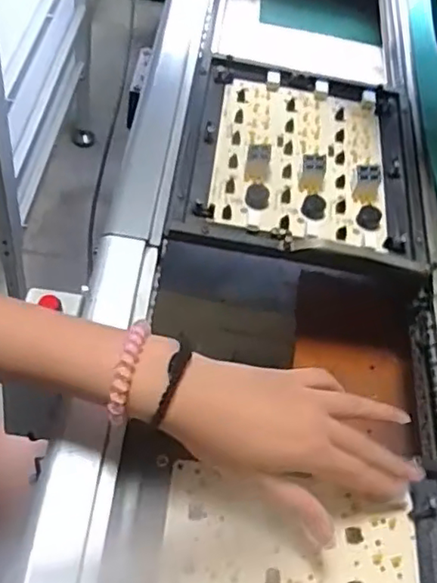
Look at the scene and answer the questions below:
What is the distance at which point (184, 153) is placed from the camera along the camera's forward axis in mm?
573

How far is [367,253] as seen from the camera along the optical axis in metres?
0.53

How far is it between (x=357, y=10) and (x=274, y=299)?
2.079 ft

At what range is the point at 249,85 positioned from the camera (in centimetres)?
65.0

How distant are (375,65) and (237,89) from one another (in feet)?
1.01

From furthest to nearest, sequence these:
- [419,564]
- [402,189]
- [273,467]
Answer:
[402,189] → [419,564] → [273,467]

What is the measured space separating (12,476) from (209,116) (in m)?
0.42

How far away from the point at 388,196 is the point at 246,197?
0.14 meters

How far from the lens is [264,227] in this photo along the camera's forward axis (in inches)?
21.08

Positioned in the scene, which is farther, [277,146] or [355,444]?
[277,146]

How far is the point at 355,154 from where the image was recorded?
61.4 cm

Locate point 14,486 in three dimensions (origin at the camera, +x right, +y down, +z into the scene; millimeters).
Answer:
(-209, 201, 574)

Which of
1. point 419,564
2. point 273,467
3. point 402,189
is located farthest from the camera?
point 402,189

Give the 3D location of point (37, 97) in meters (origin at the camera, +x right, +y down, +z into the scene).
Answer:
(-0.325, -0.338, 1.086)

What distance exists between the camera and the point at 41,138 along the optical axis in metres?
1.17

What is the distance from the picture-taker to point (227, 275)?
626 millimetres

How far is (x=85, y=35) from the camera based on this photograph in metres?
1.32

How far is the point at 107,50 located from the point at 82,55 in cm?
37.6

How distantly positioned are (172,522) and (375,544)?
0.444 ft

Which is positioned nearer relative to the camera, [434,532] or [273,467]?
[273,467]

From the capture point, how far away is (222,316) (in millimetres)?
612

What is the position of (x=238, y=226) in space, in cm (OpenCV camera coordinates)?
(1.7, -5.4, 53.5)

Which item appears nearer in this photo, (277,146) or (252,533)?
(252,533)
